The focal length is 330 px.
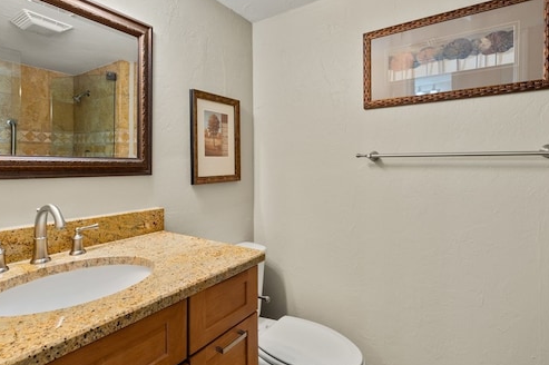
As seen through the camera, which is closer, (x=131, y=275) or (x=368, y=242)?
(x=131, y=275)

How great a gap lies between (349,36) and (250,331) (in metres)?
1.50

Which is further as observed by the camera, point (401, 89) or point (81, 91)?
point (401, 89)

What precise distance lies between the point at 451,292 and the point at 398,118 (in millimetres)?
830

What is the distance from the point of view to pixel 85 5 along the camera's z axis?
3.82 ft

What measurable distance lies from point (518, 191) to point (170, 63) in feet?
5.25

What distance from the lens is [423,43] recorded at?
5.09 feet

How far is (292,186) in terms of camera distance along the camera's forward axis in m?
1.96

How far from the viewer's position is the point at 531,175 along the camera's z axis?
137 centimetres

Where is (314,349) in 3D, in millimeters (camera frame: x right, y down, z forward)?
(171, 737, 1475)

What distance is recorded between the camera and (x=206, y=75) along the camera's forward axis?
5.61 feet

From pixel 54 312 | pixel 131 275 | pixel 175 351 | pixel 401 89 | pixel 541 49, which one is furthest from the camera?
pixel 401 89

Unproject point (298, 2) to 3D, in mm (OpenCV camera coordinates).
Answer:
(133, -1021, 1831)

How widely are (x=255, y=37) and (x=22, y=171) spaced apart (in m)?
1.55

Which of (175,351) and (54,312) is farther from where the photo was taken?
(175,351)

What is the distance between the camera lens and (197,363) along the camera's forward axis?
888 mm

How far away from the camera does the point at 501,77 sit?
4.60 ft

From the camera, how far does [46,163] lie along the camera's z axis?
1.06 metres

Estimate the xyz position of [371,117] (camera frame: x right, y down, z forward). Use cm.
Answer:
(49, -33, 169)

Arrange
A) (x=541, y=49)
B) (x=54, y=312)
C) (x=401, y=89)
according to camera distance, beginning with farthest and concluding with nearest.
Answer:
(x=401, y=89) > (x=541, y=49) > (x=54, y=312)

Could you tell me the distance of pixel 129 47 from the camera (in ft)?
4.32

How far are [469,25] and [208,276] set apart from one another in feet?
4.91

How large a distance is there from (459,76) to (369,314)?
1219mm
